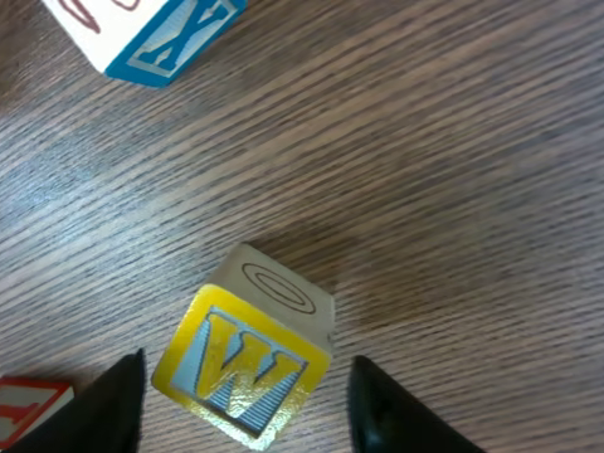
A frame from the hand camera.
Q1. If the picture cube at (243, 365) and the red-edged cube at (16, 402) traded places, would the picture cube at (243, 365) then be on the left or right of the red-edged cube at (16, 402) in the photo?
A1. Left.

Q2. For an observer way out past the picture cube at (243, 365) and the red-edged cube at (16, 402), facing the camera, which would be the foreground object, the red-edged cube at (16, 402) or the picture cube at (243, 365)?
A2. The red-edged cube.

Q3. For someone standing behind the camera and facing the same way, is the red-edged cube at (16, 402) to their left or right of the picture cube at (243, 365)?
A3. Left.

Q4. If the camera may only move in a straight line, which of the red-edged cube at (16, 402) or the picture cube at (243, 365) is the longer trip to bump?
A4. The red-edged cube.

